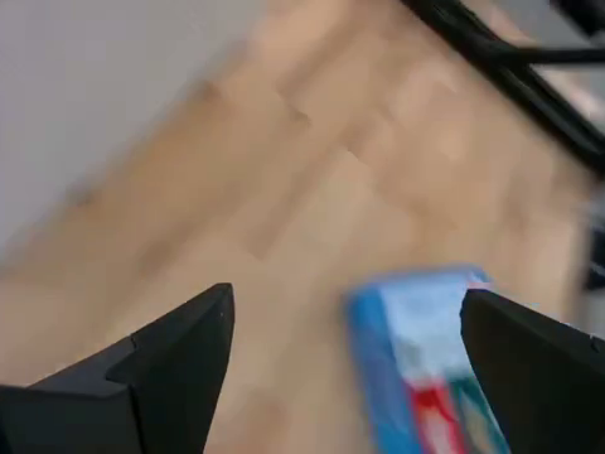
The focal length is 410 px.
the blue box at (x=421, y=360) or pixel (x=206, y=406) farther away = the blue box at (x=421, y=360)
